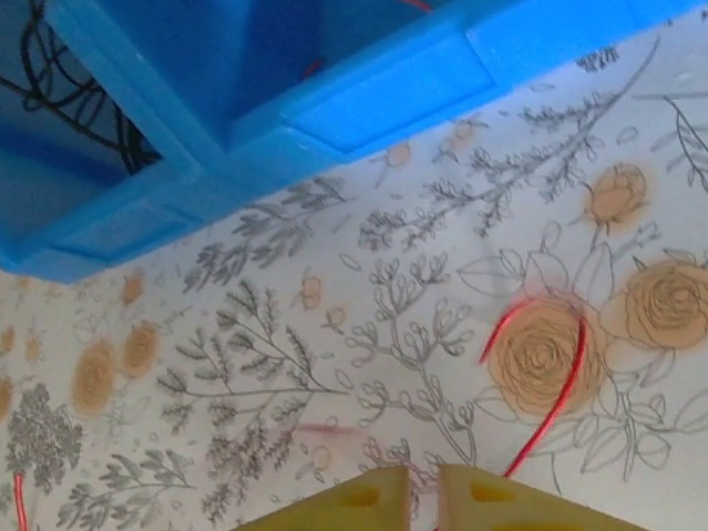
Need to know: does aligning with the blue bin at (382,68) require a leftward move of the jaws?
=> Yes
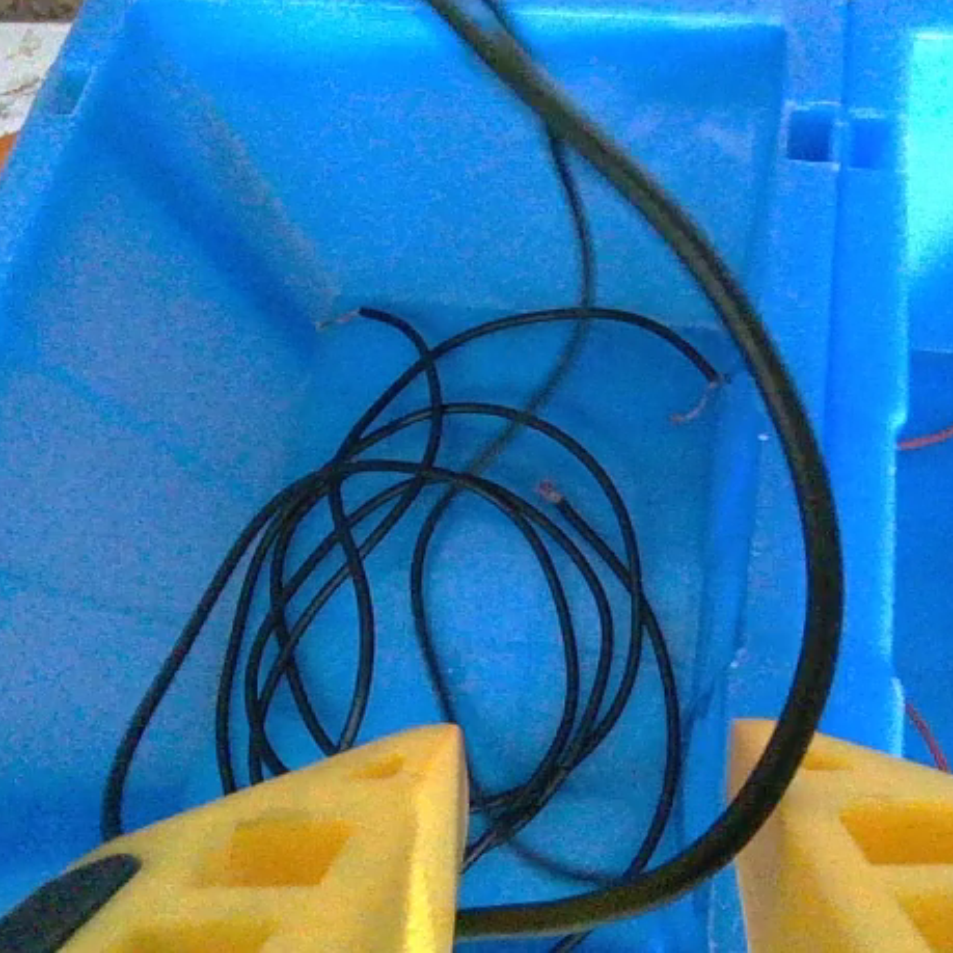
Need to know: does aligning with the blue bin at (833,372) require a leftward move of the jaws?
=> No
